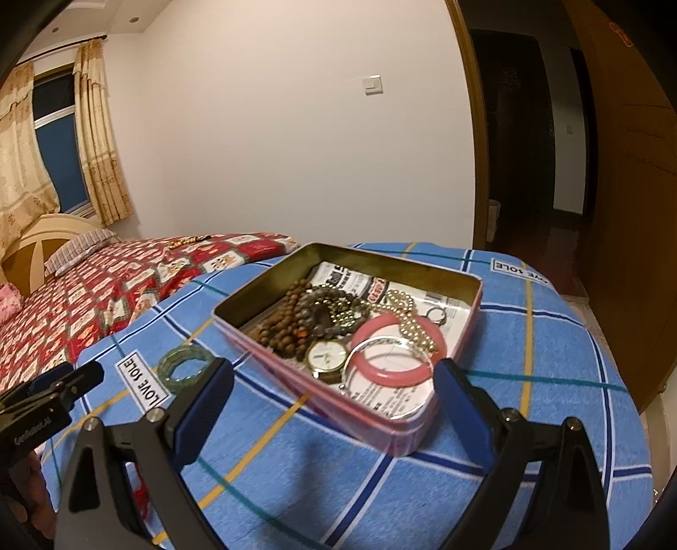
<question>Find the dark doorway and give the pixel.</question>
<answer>column 521, row 140</answer>
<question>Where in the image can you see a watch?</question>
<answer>column 327, row 354</answer>
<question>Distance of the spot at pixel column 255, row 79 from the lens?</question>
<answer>106.4 cm</answer>
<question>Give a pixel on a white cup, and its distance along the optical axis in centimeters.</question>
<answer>No white cup in view</answer>
